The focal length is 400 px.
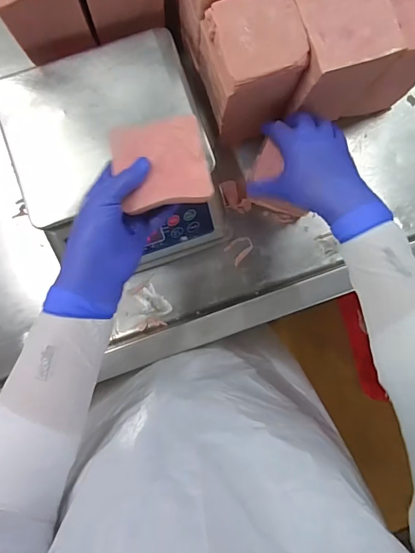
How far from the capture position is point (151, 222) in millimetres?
399

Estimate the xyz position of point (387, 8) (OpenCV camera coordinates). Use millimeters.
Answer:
(179, -268, 392)

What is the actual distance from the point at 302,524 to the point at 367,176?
486 mm

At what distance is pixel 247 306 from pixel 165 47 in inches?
13.23

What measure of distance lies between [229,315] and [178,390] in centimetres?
16.5

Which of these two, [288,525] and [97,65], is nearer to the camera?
[288,525]

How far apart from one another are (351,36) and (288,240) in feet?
0.896

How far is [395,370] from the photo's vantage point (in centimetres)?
36.3

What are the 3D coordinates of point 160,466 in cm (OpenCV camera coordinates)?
(-3.3, 12.8, 28.0)

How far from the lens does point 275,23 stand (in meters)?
0.392

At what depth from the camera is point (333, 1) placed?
0.391 meters

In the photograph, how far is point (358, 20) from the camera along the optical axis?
0.392 meters

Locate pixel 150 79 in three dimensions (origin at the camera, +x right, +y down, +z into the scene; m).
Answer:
(-0.067, -0.229, 0.443)

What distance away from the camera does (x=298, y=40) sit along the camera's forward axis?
39.4 cm

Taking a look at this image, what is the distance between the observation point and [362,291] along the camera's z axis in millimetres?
388

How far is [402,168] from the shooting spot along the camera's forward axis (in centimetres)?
59.4

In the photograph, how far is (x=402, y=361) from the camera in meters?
0.357

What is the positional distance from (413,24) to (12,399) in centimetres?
51.9

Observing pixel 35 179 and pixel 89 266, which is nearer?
pixel 89 266

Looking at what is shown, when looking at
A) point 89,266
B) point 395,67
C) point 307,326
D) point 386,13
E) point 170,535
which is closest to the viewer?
point 170,535

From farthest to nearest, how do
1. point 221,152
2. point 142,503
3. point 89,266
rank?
point 221,152, point 89,266, point 142,503

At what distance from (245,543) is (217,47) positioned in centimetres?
41.7
